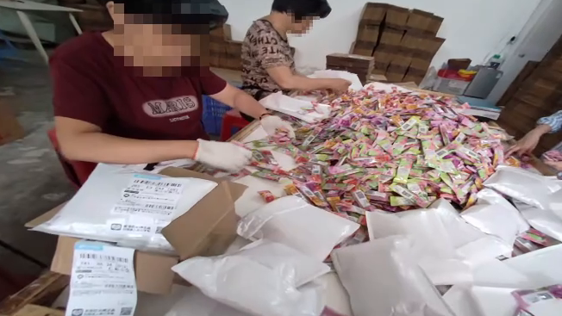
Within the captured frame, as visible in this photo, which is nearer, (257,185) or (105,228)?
(105,228)

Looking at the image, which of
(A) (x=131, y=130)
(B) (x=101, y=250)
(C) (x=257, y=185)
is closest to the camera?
(B) (x=101, y=250)

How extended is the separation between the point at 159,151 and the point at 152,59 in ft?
0.832

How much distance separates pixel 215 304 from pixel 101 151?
49.9 centimetres

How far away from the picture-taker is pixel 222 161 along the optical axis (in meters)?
0.664

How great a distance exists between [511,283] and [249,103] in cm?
96.1

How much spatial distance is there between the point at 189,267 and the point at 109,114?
23.51 inches

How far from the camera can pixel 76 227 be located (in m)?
0.387

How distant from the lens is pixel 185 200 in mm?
421

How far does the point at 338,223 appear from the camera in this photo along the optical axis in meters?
0.523

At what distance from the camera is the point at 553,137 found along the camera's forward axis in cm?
184.8

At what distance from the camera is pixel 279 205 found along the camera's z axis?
1.906 feet

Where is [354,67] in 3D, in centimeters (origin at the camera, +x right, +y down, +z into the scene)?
(53.9, -85.0, 201.9)

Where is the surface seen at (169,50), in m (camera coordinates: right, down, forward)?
(-0.235, -0.307, 0.702)

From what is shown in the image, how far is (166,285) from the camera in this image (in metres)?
0.357

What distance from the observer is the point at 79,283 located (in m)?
0.370

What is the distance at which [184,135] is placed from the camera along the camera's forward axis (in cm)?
91.0

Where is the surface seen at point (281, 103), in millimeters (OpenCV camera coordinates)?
(16, -306, 1248)

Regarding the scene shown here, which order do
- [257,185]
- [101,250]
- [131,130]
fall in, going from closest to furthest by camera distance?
[101,250] < [257,185] < [131,130]

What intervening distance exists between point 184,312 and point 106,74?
676 millimetres

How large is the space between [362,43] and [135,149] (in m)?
4.272
